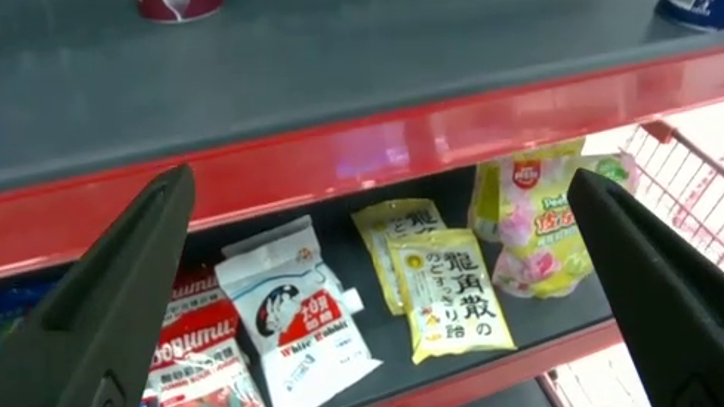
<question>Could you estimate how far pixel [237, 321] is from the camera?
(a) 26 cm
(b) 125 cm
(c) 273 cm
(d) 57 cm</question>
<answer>(d) 57 cm</answer>
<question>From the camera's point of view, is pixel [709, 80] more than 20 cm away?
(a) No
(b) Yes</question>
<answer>(b) Yes</answer>
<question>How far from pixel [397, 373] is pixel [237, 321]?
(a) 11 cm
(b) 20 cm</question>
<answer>(b) 20 cm</answer>
